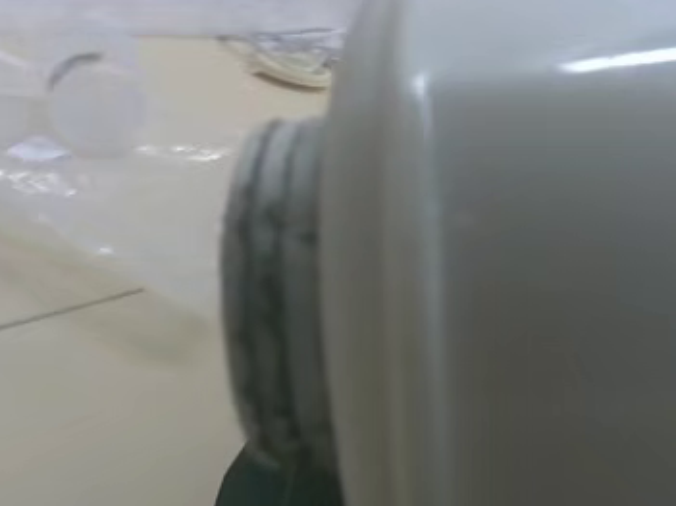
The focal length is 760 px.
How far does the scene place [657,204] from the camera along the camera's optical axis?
0.09m

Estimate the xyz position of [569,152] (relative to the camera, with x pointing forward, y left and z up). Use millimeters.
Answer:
(92, -29, 12)

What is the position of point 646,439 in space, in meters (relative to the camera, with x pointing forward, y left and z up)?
(0.076, -0.032, -0.020)

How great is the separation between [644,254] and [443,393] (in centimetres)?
2.8

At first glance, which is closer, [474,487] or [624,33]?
[474,487]

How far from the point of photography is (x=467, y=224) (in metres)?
0.09

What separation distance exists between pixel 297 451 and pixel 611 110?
2.27 inches

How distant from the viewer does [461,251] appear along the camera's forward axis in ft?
0.27

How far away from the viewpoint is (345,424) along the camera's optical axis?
0.08m

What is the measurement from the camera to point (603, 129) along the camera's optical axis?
3.69 inches

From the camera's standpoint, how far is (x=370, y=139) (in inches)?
3.71

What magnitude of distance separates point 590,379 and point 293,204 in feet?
0.12

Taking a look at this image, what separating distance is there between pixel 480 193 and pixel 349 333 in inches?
0.88

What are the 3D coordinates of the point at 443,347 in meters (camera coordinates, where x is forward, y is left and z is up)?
(0.080, -0.011, -0.010)

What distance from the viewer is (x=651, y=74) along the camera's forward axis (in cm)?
9.7

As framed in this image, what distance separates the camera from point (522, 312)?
0.08 metres

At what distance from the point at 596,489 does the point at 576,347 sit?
1.5cm

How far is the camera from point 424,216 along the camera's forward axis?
8.5 centimetres
